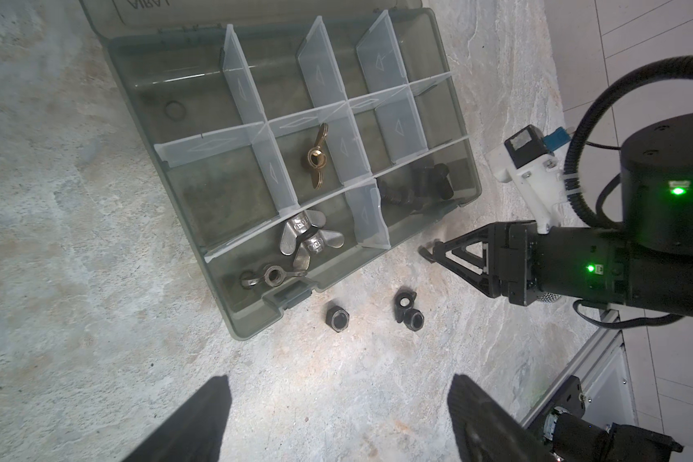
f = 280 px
To get the tool pointing straight at the case lid, which way do I go and by how much?

146mm to the left, then 137mm up

Determine if the end effector, advanced 300mm along its pointing direction, would still be short of the case lid. True or false?

False

